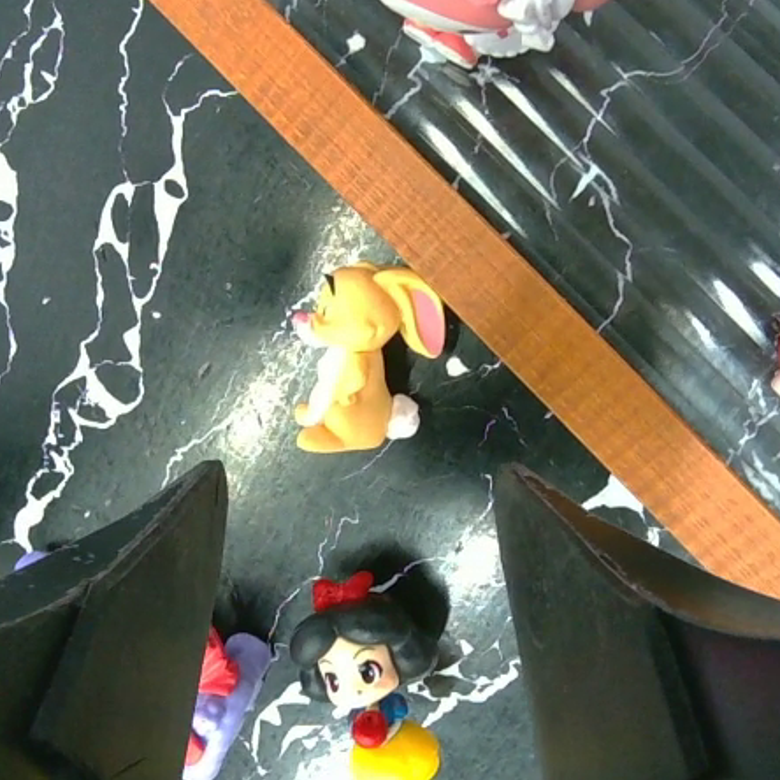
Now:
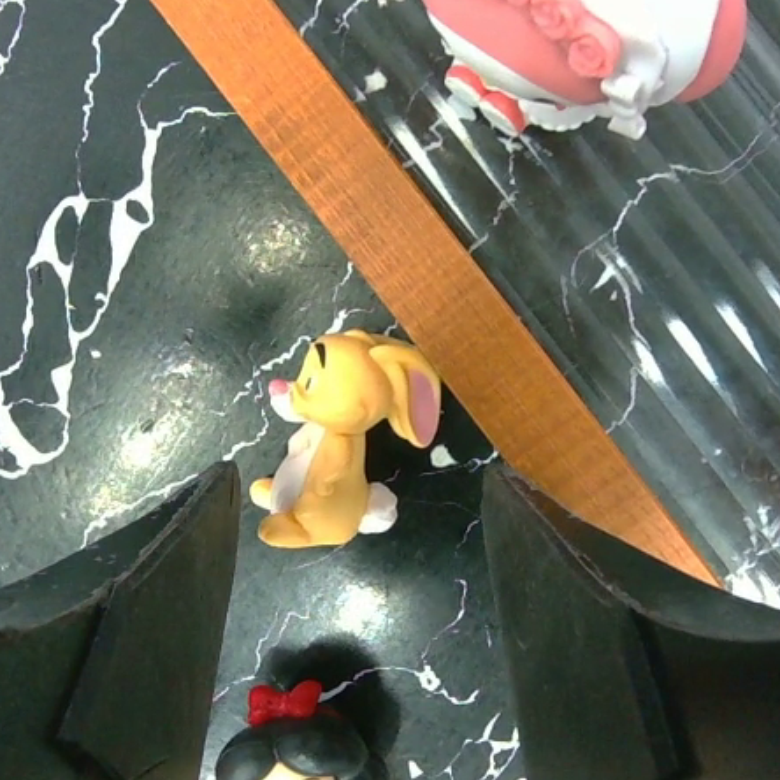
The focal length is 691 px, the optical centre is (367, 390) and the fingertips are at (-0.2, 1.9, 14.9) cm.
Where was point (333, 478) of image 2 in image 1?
[355, 390]
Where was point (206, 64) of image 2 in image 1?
[205, 51]
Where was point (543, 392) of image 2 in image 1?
[537, 303]
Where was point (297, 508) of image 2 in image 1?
[328, 419]
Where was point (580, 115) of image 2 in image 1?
[523, 39]
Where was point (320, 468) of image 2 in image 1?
[344, 382]
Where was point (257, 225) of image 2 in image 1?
[272, 185]
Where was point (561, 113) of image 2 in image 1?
[504, 40]
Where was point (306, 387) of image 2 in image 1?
[323, 315]
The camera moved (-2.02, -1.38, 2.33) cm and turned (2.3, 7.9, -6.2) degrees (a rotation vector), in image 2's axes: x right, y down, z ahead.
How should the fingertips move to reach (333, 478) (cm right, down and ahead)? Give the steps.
Same point in image 1: (355, 390)
Lens distortion: small
With the camera's turn undone = (355, 390) rotated by (-2.3, -7.9, 6.2) degrees = (258, 411)
Shift in x = 258 − 333 = -75 px
Pixels from centre = 258 − 367 = -109 px
Depth = (focal length × move right − pixels from centre × move ahead) ÷ shift = (691 × (-2.02) − (-109) × 2.33) ÷ (-75) = (-1395.82 − (-253.97)) ÷ (-75) = -1141.85 ÷ (-75) = 15.2 cm
Right of the camera = (x − centre x) × depth ÷ focal length = (333 − 367) × 15.2 ÷ 691 = -0.7 cm
Down from the camera = (y − centre y) × depth ÷ focal length = (478 − 390) × 15.2 ÷ 691 = 1.9 cm
From the fingertips = (right, down, depth) − fingertips = (-0.7, 1.9, 15.2) − (-0.2, 1.9, 14.9) = (-0.5, 0.0, 0.3) cm
Between the fingers? yes
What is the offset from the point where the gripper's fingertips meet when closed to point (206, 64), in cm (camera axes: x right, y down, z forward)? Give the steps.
Same point in image 1: (205, 51)
Lens distortion: small
With the camera's turn undone = (205, 51) rotated by (-2.3, -7.9, 6.2) degrees = (143, 51)
Shift in x = 143 − 206 = -63 px
Pixels from centre = 143 − 367 = -224 px
Depth = (focal length × move right − pixels from centre × move ahead) ÷ shift = (691 × (-2.02) − (-224) × 2.33) ÷ (-63) = (-1395.82 − (-521.92)) ÷ (-63) = -873.9 ÷ (-63) = 13.9 cm
Right of the camera = (x − centre x) × depth ÷ focal length = (206 − 367) × 13.9 ÷ 691 = -3.2 cm
Down from the camera = (y − centre y) × depth ÷ focal length = (64 − 390) × 13.9 ÷ 691 = -6.6 cm
From the fingertips = (right, down, depth) − fingertips = (-3.2, -6.6, 13.9) − (-0.2, 1.9, 14.9) = (-3.0, -8.5, -1.0) cm
Between the fingers? no
